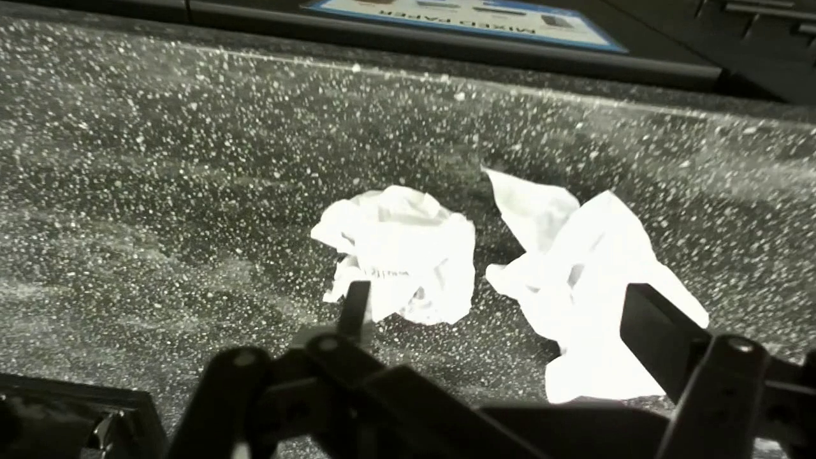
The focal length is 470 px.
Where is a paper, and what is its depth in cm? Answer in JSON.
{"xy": [406, 240], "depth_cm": 24.3}
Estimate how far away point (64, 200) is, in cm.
30.7
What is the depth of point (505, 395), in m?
0.366
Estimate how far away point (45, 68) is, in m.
0.258
